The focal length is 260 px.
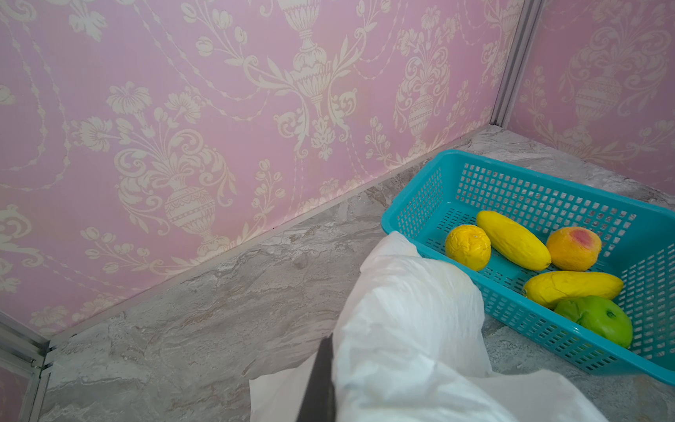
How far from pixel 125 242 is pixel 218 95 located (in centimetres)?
29.6

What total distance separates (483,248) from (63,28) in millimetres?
642

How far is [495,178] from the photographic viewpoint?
53.1 centimetres

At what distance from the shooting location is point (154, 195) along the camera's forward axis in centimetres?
45.5

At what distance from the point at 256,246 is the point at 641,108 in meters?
0.899

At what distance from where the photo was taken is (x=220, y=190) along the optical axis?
1.680ft

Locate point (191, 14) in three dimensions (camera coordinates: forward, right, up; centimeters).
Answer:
(35.6, -20.2, 25.6)

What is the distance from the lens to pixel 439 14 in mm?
557

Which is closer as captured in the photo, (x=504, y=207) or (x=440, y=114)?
(x=504, y=207)

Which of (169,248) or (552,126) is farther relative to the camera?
(552,126)

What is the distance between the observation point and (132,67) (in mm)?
353

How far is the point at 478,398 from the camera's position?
0.075 meters

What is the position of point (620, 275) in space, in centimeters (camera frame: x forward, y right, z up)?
(43.4, 45.9, -9.7)

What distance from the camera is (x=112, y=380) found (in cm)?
41.0

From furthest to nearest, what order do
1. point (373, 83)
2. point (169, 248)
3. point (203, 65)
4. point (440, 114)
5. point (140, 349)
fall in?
point (440, 114)
point (373, 83)
point (169, 248)
point (140, 349)
point (203, 65)

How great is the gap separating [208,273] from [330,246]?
0.250 metres

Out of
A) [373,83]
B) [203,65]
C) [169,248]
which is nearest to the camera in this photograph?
[203,65]

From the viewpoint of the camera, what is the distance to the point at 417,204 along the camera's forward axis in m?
0.518

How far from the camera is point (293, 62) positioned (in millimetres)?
457

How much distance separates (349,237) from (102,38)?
0.476 metres

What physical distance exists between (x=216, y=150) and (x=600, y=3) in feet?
2.847

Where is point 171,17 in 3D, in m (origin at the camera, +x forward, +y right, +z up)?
(0.347, -0.225, 0.246)

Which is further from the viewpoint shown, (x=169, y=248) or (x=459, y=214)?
(x=459, y=214)
